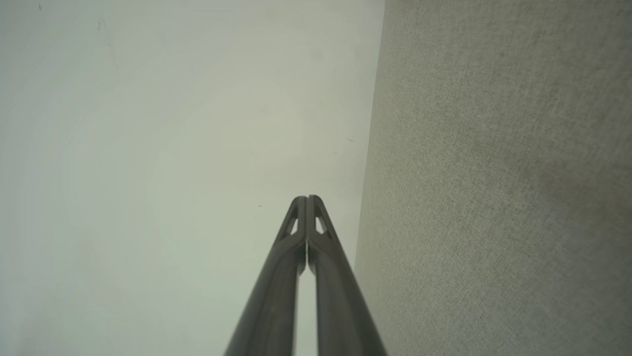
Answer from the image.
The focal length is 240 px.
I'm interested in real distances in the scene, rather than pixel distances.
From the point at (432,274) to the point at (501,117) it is 5.5 inches.
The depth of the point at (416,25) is 9.4 inches.
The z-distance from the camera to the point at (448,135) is 7.7 inches.
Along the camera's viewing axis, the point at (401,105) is 10.9 inches out.
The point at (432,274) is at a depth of 8.6 inches.
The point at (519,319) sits 5.4 inches from the camera.
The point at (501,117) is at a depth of 5.7 inches.
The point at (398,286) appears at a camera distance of 11.5 inches.
